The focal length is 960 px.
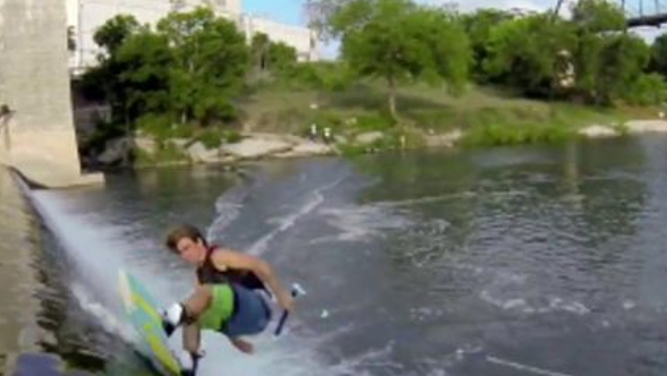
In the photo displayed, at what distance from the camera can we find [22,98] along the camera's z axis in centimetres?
3777

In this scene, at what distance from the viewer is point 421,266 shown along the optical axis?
15766 millimetres

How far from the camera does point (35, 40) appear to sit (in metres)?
38.2

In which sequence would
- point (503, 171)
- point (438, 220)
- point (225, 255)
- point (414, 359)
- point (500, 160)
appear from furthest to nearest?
point (500, 160) > point (503, 171) > point (438, 220) > point (414, 359) > point (225, 255)

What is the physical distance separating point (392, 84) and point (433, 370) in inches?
1811

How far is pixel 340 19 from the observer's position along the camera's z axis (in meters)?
60.9

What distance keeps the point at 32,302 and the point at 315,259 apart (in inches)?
306

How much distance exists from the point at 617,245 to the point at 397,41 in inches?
1506

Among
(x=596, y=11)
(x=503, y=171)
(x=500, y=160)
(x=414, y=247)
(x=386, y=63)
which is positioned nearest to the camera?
(x=414, y=247)

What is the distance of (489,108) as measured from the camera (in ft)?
191

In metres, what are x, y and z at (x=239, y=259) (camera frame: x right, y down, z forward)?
(-0.68, 0.52, 6.95)

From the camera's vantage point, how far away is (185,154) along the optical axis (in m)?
47.2

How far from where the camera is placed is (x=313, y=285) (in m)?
14.8

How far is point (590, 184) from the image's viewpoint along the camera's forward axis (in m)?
27.2

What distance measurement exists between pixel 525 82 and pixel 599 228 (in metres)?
51.2

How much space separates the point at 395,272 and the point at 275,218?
26.4 feet

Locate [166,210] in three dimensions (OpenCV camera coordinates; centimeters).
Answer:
(-451, 62, 2582)

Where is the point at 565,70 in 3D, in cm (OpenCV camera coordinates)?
(1564, -794, 6644)

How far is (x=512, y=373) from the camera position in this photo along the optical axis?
9.90 metres

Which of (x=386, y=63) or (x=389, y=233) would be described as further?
(x=386, y=63)

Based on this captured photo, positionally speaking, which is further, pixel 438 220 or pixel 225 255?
pixel 438 220

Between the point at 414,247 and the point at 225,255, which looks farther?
the point at 414,247

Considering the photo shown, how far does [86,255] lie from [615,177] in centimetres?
1679
